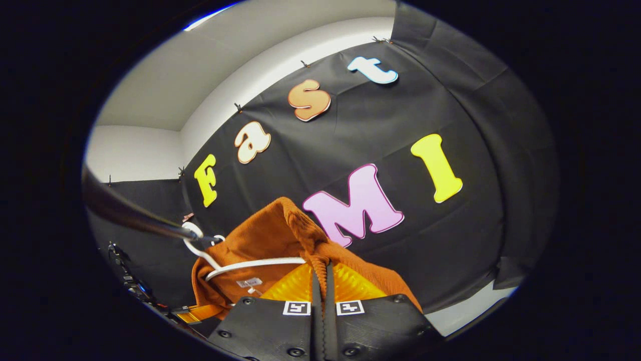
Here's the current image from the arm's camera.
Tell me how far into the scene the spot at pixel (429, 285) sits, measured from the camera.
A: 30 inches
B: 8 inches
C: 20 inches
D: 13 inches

C

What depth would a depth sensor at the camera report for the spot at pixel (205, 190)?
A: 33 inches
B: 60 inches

A

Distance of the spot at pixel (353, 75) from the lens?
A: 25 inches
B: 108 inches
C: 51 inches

A

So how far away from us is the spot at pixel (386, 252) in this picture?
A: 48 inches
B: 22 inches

B

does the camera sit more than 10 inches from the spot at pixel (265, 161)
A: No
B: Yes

B

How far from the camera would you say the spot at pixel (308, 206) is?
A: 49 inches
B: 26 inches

B

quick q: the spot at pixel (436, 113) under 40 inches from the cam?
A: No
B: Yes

B

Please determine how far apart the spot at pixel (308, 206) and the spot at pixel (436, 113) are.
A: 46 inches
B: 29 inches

B

